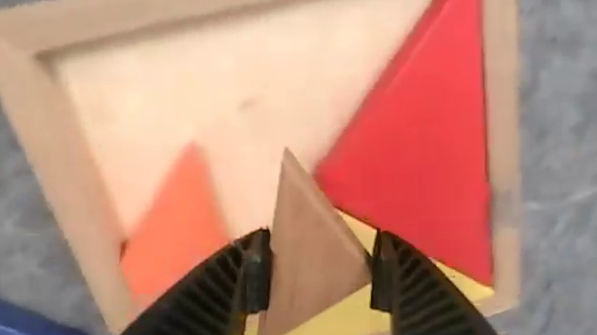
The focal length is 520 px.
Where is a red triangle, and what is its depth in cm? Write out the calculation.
Pixel: (418, 141)
Endpoints: (343, 129), (485, 122)
Apparent span = sqrt((485 - 343)^2 + (129 - 122)^2) = 142 px
Actual span: about 3.9 cm
Depth = focal length * actual span / apparent span = 520 * 3.9 / 142 = 14.3 cm
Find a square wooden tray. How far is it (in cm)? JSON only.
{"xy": [22, 106], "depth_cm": 11.3}
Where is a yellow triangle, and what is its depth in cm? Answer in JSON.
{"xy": [331, 333], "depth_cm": 15.7}
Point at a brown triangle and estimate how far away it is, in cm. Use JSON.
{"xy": [305, 275], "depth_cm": 12.3}
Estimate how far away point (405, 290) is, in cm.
10.5
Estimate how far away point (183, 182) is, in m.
0.134
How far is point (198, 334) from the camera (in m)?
0.091
